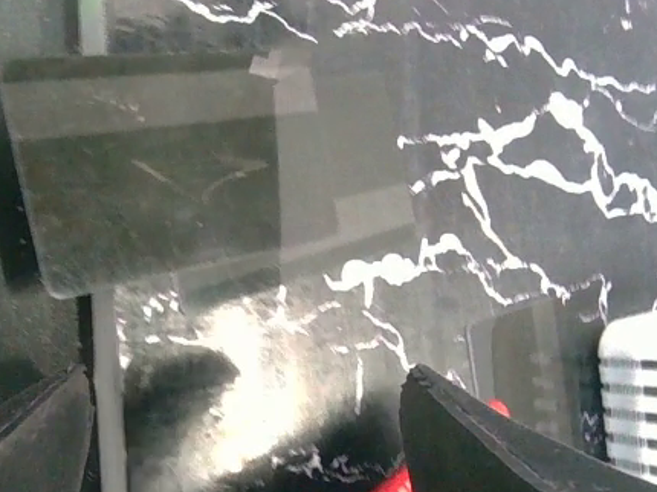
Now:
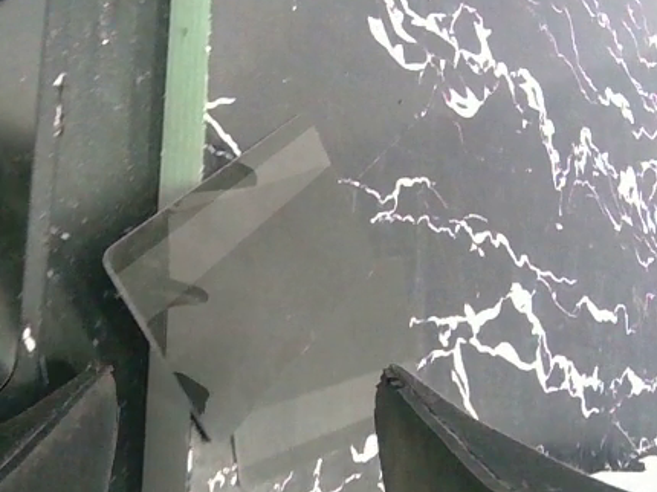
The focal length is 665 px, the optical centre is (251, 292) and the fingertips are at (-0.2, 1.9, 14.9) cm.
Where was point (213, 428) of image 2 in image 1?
[142, 257]
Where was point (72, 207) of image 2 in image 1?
out of view
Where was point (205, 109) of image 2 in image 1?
out of view
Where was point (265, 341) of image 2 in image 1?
[192, 175]
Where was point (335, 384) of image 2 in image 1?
[295, 212]
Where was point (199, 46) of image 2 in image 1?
out of view
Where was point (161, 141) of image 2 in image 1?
out of view
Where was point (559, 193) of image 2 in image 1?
out of view
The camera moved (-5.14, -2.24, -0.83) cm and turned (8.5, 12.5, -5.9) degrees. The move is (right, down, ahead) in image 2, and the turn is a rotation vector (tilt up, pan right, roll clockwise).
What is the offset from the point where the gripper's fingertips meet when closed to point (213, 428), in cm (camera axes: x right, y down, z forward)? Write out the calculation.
Match in image 1: (142, 257)
Lens distortion: small
With the camera's turn undone = (142, 257) rotated by (-8.5, -12.5, 5.9) degrees = (-16, 337)
Parallax in x = -16 - 213 = -229 px
Pixels from centre = -16 - 251 = -267 px
Depth = (focal length * move right - pixels from centre * move ahead) / parallax = (665 * (-5.14) - (-267) * (-0.83)) / (-229) = (-3418.1 - 221.61) / (-229) = -3639.71 / (-229) = 15.9 cm
Right of the camera = (x - centre x) * depth / focal length = (213 - 251) * 15.9 / 665 = -0.9 cm
Down from the camera = (y - centre y) * depth / focal length = (428 - 292) * 15.9 / 665 = 3.3 cm
From the fingertips = (right, down, depth) - fingertips = (-0.9, 3.3, 15.9) - (-0.2, 1.9, 14.9) = (-0.7, 1.4, 1.0) cm
Would closing now pinch that exact spot? maybe
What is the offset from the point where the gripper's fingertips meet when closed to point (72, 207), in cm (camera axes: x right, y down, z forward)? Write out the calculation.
Match in image 1: out of view, so can't triangulate
Depth: about 15.5 cm
Right of the camera = (x - centre x) * depth / focal length = (72 - 251) * 15.5 / 665 = -4.2 cm
Down from the camera = (y - centre y) * depth / focal length = (207 - 292) * 15.5 / 665 = -2.0 cm
From the fingertips = (right, down, depth) - fingertips = (-4.2, -2.0, 15.5) - (-0.2, 1.9, 14.9) = (-4.0, -3.9, 0.6) cm
Would closing now pinch that exact spot? no
